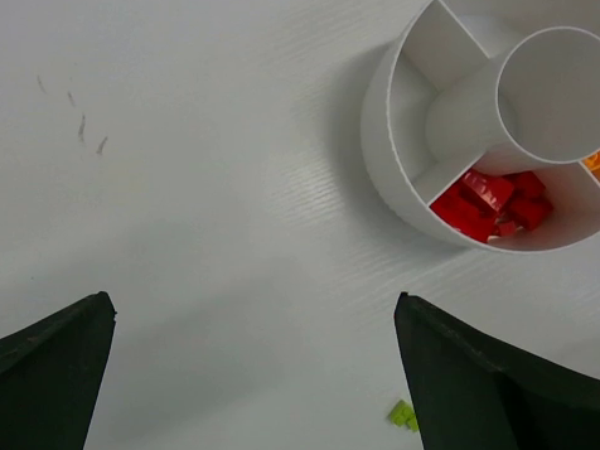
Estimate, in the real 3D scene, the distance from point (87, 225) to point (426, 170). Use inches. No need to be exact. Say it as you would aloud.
Nine inches.
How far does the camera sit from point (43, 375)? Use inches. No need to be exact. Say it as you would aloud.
Four inches.
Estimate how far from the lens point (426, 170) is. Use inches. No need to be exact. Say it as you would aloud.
Twelve inches.
